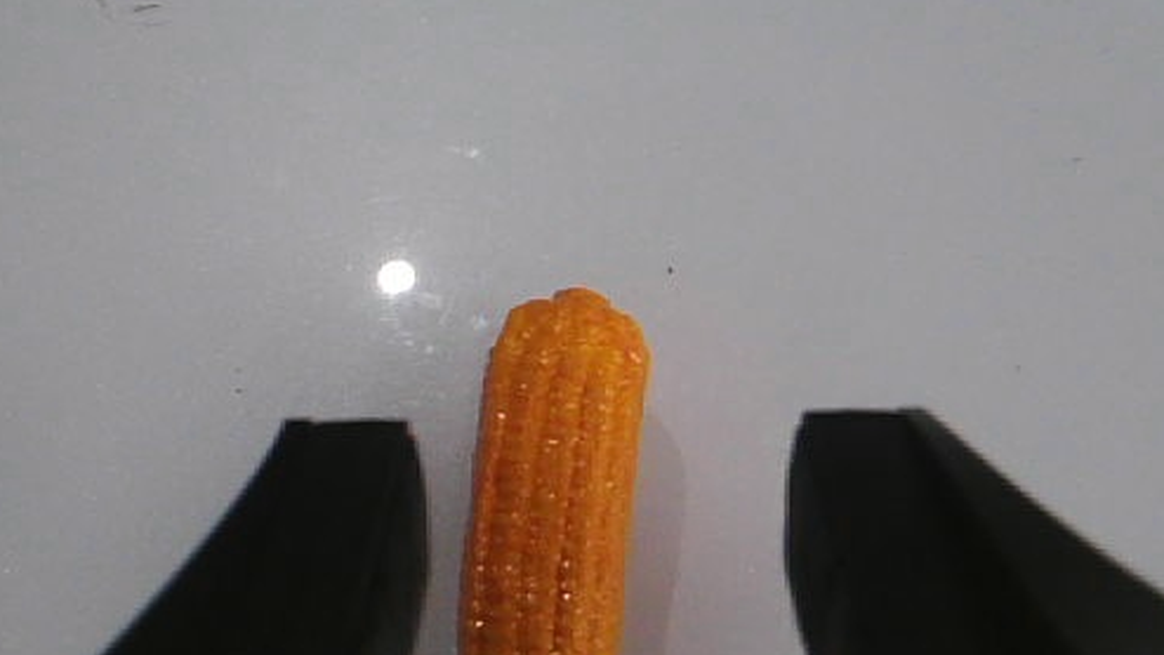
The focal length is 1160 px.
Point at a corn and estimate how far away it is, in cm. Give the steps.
Location: (569, 368)
Endpoints: (472, 528), (627, 544)
Span in pixels = √((627 − 472)² + (544 − 528)²) = 156 px
Actual span ≈ 4.0 cm
Distance = focal length × actual span / span in pixels = 1160 × 4.0 / 156 = 29.7 cm
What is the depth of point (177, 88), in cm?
43.2
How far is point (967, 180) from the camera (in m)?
0.39
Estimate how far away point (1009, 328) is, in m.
0.36
